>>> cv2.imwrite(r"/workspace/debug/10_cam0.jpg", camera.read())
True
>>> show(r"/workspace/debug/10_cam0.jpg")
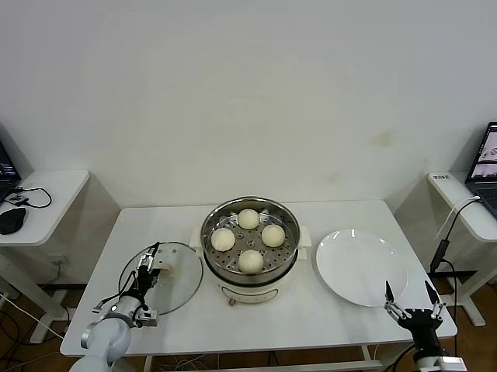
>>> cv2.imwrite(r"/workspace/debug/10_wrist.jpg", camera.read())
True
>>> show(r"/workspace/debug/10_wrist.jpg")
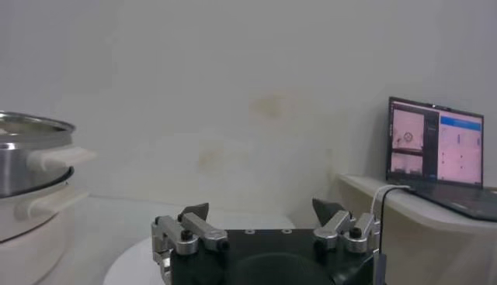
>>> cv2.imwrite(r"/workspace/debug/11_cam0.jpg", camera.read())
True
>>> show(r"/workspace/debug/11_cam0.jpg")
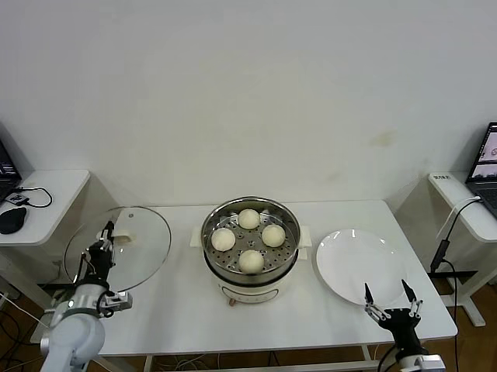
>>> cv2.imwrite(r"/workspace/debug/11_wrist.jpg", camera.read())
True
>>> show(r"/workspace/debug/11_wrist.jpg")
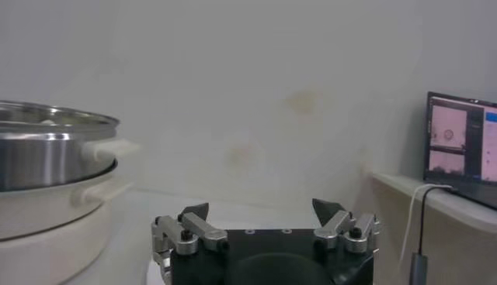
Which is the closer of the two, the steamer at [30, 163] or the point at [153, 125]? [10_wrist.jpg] I'd say the steamer at [30, 163].
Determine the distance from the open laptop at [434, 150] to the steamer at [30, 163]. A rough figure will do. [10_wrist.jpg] ~95 centimeters
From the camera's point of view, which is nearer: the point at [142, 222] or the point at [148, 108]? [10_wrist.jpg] The closer one is the point at [142, 222].
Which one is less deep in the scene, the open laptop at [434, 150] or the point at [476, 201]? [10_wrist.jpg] That's the point at [476, 201].
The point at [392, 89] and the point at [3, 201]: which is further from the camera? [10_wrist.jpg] It's the point at [392, 89].
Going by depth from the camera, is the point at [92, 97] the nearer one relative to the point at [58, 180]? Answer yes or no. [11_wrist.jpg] no
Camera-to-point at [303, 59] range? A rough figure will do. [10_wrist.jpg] I'd estimate 73 centimeters.
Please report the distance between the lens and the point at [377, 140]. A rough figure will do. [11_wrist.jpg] Looks like 76 centimeters.
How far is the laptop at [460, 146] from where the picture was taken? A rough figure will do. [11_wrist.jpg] 71 centimeters from the camera.
